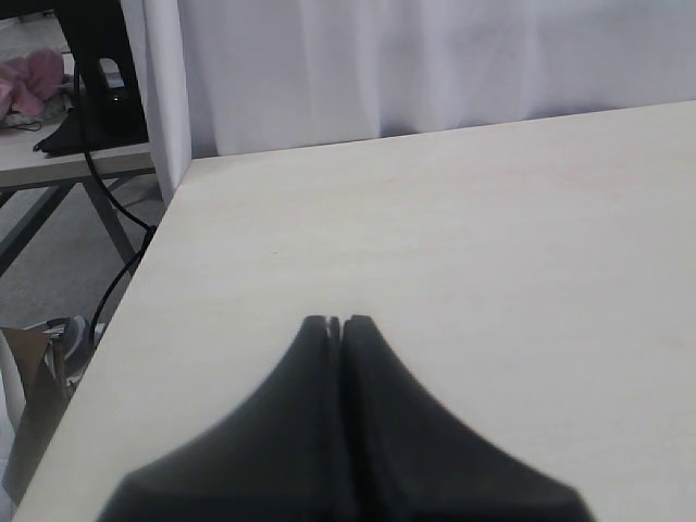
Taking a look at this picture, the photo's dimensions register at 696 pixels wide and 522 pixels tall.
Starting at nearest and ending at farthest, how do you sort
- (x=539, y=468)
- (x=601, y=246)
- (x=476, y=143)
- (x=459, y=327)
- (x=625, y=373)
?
1. (x=539, y=468)
2. (x=625, y=373)
3. (x=459, y=327)
4. (x=601, y=246)
5. (x=476, y=143)

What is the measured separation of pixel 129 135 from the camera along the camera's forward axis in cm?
77.9

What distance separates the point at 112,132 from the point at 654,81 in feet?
2.417

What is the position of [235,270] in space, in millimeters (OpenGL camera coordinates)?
(-99, -30, -479)

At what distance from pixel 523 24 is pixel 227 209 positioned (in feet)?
1.334

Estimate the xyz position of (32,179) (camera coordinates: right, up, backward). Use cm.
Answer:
(-43.8, 7.9, -75.5)

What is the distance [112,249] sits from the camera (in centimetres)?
182.4

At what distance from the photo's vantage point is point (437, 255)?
0.464 meters

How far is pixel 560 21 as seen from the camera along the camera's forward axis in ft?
2.103

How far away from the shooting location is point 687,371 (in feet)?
1.098

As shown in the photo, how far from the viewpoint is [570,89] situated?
2.245 feet

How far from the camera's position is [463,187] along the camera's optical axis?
0.554m

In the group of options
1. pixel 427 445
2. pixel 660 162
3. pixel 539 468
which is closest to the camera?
pixel 427 445

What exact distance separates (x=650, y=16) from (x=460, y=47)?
0.737 feet

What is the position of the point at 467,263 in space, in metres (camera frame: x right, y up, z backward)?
(0.102, -0.023, -0.449)

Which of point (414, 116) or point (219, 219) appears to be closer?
point (219, 219)

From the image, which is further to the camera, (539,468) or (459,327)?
(459,327)

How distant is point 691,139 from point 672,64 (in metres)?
0.136

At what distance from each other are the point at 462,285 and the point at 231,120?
38.2 centimetres

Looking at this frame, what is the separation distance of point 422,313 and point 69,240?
1827 mm

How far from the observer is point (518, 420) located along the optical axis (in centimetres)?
31.9

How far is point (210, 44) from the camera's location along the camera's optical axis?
2.008ft

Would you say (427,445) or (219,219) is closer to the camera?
(427,445)
